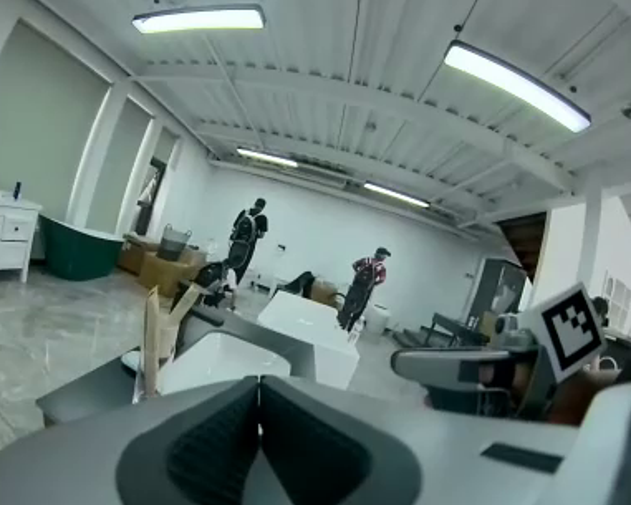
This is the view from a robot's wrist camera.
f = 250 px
Operator: Does the spot at (333, 234) sit beyond the 30 ft mark from the camera?
Robot: Nope.
Operator: what depth is the spot at (481, 264) at
(Unit: feet)
Robot: 17.5
Operator: need distance the spot at (133, 47) to the spot at (408, 305)
(Unit: feet)
Robot: 21.4
Operator: Determine whether the spot at (133, 47) or the spot at (408, 305) is closer to the camera.
Robot: spot at (133, 47)
Operator: What depth does the camera see the spot at (469, 274) at in feet?
Robot: 17.6
Operator: Which object lies further away from the lens, the spot at (282, 313) or the spot at (229, 338)?
Robot: spot at (282, 313)
